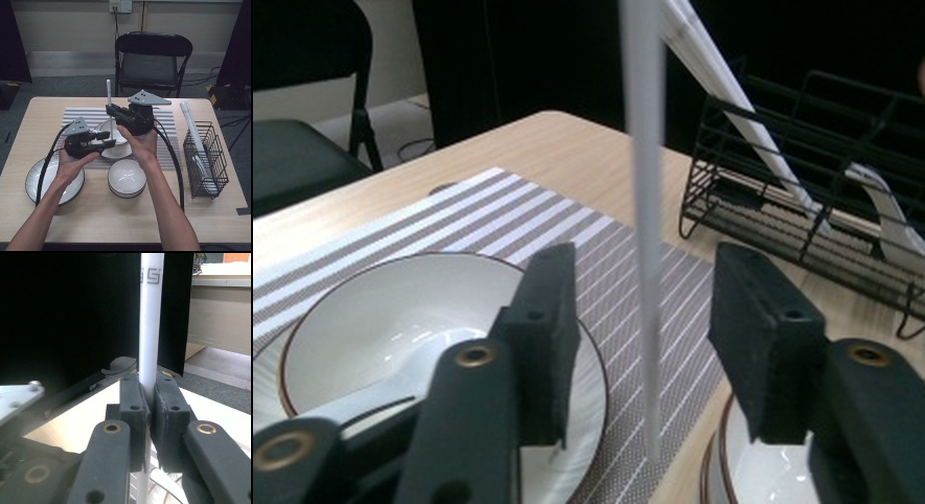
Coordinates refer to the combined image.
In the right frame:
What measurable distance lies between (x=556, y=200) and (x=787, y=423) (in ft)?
1.24

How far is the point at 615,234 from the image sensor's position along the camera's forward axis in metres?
0.41

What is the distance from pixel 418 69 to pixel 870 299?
2.01 meters

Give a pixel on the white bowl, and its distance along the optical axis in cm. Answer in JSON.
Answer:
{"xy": [399, 324], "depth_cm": 23.9}

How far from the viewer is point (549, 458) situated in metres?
0.23

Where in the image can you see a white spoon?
[361,404]

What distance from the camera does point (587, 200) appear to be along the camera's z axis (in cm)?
44.8

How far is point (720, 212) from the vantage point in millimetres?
428

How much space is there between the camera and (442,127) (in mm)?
1443

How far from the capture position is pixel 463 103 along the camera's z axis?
1.45m

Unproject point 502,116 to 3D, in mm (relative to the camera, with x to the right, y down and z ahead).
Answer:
(-294, -459, 1551)

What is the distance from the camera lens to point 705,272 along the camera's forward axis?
37.4cm

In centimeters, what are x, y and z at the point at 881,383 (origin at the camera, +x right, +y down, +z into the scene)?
(4.1, 1.8, 6.2)

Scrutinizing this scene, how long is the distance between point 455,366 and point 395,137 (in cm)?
202.1

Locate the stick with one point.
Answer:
(645, 229)

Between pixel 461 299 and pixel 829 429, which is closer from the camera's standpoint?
pixel 829 429

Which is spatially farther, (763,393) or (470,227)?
(470,227)

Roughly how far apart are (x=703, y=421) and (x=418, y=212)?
290mm

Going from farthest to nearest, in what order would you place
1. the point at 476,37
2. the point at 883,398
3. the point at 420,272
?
the point at 476,37 > the point at 420,272 > the point at 883,398

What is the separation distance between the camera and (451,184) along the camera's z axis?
17.62 inches
